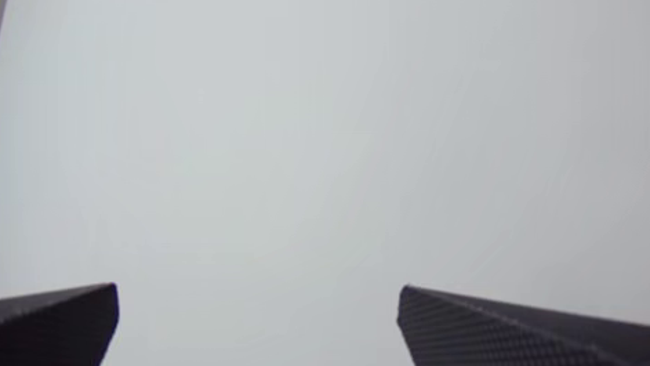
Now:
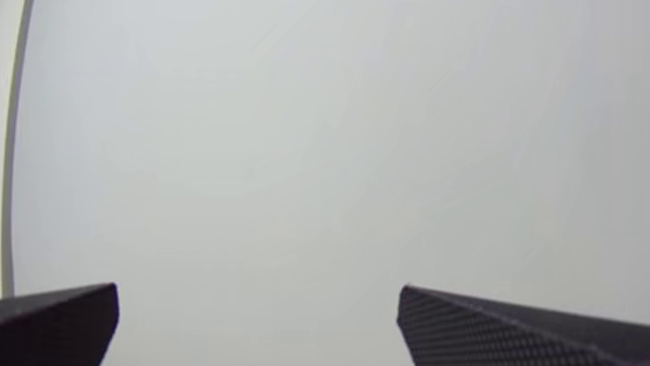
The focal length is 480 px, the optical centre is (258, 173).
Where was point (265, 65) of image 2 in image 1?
[258, 176]
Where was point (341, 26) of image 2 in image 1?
[353, 145]
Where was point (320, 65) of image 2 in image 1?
[321, 189]
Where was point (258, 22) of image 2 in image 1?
[257, 119]
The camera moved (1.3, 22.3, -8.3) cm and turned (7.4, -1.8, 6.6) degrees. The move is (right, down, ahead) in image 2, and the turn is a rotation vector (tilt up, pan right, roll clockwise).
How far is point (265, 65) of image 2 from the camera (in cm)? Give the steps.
Match in image 1: (258, 176)
Lens distortion: small
Corrected for the turn = (258, 176) rotated by (-7.4, 1.8, -6.6) degrees = (277, 237)
Parallax in y = 237 - 65 = 172 px
Pixels from centre = 237 - 173 = 64 px
Depth = (focal length · move down - pixels from centre · move ahead) / parallax = (480 · 22.3 - 64 · (-8.3)) / 172 = (10704 - (-531.2)) / 172 = 11235.2 / 172 = 65.3 cm
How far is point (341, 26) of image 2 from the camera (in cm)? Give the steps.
Match in image 1: (353, 145)
Lens distortion: too large to triangulate
Depth by eye ≈ 62.0 cm
